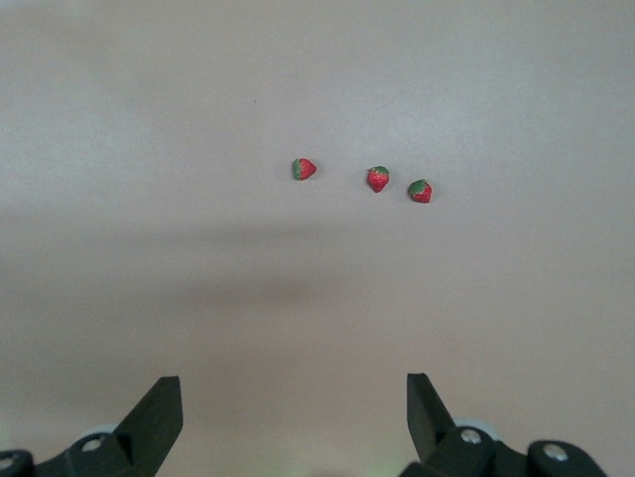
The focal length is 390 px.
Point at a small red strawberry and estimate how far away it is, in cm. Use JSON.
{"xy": [378, 178], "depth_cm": 56.9}
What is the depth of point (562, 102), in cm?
55.1
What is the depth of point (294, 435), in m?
0.686
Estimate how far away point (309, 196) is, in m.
0.606
